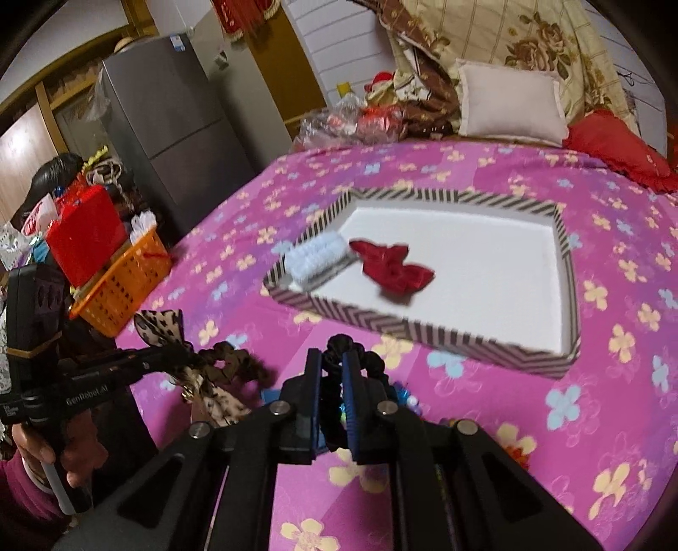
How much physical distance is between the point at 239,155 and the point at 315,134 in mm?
742

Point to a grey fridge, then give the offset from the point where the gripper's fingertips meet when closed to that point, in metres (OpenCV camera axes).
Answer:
(169, 131), offset (-0.793, -0.835, 0.817)

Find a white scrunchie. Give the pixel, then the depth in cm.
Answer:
(315, 258), 30.3 cm

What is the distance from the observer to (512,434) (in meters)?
0.13

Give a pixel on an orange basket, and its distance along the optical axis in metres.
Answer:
(123,284), 0.460 metres

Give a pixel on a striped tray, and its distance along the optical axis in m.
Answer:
(423, 332), 0.196 m

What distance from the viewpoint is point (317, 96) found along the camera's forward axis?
1082 millimetres

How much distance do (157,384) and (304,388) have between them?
13.01 inches

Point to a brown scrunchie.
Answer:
(231,360)

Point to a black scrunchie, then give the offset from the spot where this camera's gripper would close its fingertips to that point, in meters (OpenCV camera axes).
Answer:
[339,345], offset (0.005, -0.008, 0.002)

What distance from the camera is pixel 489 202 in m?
0.28

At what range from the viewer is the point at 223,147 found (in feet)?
4.06

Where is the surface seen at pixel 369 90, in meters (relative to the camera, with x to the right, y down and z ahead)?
(0.197, -0.916, 0.922)

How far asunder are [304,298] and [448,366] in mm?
155

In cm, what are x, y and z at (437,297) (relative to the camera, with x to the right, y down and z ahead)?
(11.2, 0.7, 24.5)

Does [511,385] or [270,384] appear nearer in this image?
[511,385]

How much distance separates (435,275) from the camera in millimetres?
264

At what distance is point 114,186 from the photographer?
2.682ft

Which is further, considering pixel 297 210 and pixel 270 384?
pixel 297 210

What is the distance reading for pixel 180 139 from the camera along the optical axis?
1.01m

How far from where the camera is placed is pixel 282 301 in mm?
312

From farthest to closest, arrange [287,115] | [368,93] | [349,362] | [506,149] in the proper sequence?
[287,115]
[368,93]
[506,149]
[349,362]

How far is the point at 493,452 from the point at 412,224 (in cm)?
33.2
